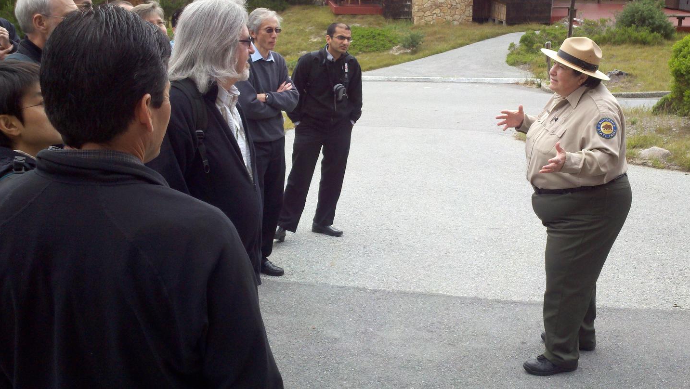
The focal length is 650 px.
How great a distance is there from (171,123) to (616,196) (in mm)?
2351

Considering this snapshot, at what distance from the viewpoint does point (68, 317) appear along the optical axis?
1442 mm

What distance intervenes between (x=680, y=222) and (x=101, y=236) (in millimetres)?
6202

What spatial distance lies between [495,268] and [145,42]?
428 cm

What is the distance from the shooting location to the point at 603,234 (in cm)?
355

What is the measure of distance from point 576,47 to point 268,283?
2807mm

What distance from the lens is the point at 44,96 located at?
147cm

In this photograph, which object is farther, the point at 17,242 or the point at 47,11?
the point at 47,11

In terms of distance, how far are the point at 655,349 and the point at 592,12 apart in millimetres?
27829

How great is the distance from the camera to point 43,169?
4.75 ft

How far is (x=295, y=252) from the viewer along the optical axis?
5669 mm

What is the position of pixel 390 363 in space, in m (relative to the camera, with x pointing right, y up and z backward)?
(0.27, -1.00, -3.88)

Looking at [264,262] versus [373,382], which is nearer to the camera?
[373,382]

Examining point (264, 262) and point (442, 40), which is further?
point (442, 40)

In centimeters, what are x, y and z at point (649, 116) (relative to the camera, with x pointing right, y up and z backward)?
(513, 131, -1086)

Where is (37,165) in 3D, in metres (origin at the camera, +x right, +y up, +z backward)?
(-0.69, 0.07, -1.48)

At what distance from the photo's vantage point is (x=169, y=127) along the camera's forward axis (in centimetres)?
288

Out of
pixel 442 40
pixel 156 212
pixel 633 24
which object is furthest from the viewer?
pixel 442 40

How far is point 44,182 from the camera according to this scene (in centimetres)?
143

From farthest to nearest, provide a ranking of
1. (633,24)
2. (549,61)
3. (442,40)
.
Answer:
(442,40) > (633,24) > (549,61)

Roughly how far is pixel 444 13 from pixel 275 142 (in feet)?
80.5

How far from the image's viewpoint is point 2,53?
187 inches

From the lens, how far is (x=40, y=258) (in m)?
1.42
